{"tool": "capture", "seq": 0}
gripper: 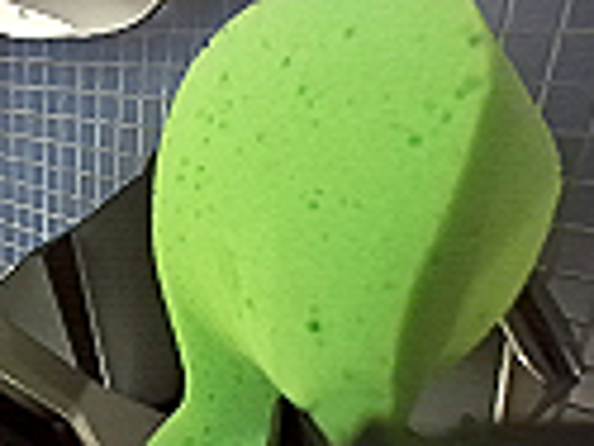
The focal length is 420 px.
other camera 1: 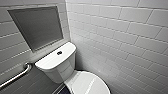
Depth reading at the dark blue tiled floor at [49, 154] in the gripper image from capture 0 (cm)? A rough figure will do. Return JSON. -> {"result_cm": 82}
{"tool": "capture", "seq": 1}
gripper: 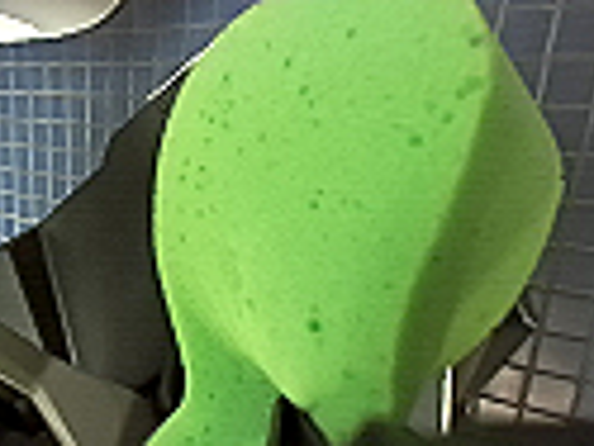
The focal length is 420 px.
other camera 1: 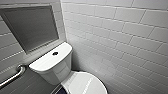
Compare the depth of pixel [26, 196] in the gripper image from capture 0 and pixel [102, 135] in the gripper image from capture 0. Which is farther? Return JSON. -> {"result": "pixel [26, 196] in the gripper image from capture 0"}
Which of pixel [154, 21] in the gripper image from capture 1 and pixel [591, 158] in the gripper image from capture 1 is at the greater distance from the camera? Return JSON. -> {"result": "pixel [154, 21] in the gripper image from capture 1"}
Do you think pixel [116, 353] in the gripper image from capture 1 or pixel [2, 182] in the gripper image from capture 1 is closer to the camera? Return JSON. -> {"result": "pixel [116, 353] in the gripper image from capture 1"}
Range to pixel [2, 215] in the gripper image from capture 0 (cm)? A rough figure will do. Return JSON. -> {"result_cm": 92}
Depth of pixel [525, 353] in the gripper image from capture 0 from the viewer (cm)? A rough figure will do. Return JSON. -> {"result_cm": 27}
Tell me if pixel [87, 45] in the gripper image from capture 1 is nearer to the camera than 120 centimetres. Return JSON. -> {"result": true}
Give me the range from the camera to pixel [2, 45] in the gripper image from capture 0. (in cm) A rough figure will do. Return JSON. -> {"result_cm": 83}
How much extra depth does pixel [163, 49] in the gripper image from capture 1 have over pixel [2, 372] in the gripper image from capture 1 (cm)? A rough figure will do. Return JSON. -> {"result_cm": 38}
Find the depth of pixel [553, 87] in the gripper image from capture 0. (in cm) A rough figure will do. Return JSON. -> {"result_cm": 49}
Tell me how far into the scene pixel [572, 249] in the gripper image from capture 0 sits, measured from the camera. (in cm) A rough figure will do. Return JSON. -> {"result_cm": 52}
